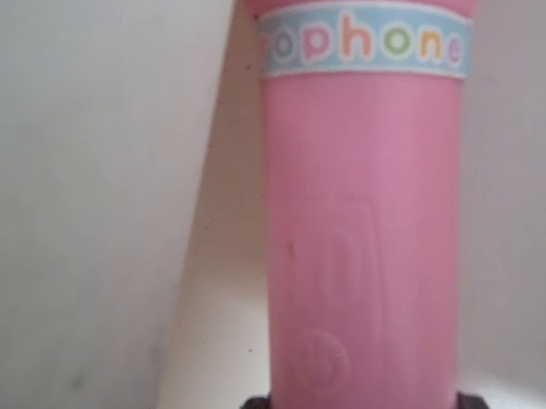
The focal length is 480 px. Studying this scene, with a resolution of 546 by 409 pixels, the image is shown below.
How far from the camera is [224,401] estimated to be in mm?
154

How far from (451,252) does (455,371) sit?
0.066 ft

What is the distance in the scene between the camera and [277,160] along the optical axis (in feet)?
0.25

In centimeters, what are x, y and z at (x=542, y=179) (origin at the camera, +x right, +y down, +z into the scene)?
(6.9, -0.6, 11.2)

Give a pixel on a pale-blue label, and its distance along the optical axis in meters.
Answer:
(363, 42), 0.066 meters

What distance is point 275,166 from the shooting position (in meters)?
0.08

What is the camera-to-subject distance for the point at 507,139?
0.11m

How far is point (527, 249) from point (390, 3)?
0.08 meters

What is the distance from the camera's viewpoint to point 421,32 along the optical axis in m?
0.07

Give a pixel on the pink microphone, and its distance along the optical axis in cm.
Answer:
(363, 179), 6.9 cm

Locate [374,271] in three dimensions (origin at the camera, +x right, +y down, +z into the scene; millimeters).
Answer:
(16, 9, 71)

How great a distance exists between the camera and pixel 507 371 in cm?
12.3

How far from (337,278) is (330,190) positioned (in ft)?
0.04

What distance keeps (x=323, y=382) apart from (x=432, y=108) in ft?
0.14

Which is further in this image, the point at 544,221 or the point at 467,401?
the point at 544,221

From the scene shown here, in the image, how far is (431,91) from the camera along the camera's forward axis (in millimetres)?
68

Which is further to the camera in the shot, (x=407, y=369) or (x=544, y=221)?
(x=544, y=221)

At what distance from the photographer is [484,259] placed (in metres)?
0.12
